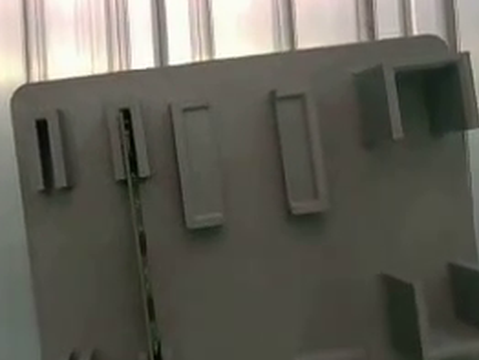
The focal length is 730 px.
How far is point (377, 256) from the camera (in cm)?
33.5
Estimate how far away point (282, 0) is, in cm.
35.0
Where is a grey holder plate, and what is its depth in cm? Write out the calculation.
Location: (308, 201)
Edge pixels: (39, 319), (476, 265)
Span in the image = √((476 − 39)² + (319 − 265)²) = 440 px
Actual span ≈ 19.9 cm
Distance = focal length × actual span / span in the image = 730 × 19.9 / 440 = 33.0 cm
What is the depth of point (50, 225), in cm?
33.2
